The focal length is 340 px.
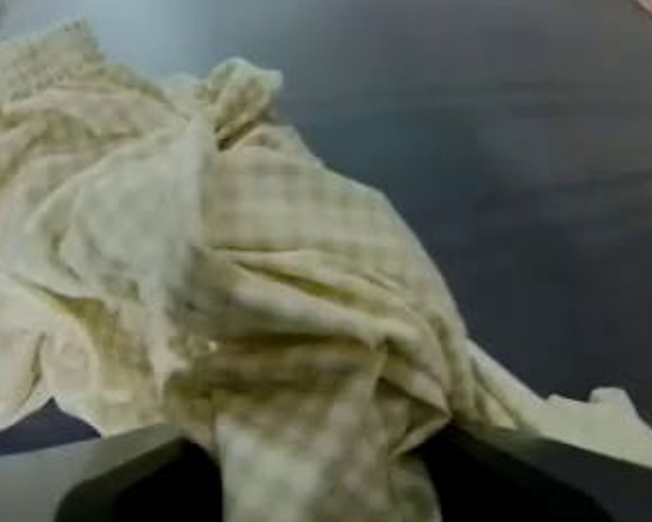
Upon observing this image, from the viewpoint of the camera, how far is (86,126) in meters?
0.096

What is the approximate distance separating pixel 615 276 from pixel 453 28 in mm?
205

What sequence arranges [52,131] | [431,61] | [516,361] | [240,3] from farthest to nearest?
[240,3] > [431,61] > [516,361] > [52,131]

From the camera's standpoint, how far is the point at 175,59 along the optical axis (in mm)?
196

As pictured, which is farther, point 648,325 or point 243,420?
point 648,325

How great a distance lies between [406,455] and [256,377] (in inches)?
1.67

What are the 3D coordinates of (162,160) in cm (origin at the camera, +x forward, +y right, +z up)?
(8.9, -4.6, 2.8)

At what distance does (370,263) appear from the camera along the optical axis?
81mm

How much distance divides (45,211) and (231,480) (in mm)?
90

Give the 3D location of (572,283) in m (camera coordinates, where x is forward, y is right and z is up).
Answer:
(0.133, 0.110, -0.011)

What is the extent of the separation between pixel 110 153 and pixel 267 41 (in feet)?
0.531

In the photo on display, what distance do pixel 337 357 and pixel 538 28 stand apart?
12.55 inches

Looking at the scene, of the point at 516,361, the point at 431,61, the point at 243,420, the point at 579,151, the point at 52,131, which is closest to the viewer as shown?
the point at 243,420

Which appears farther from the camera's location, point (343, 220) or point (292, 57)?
point (292, 57)

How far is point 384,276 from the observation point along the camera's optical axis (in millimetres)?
80

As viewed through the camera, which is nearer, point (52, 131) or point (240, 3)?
point (52, 131)

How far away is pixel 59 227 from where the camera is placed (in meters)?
0.085

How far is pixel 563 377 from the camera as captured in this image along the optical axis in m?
0.116

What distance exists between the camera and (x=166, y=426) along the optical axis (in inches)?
2.78

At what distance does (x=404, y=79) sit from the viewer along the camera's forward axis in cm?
18.7

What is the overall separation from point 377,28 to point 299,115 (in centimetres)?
10.9

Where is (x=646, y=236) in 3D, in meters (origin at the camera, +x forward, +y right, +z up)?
(0.142, 0.173, 0.012)

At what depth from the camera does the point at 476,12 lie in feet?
0.750
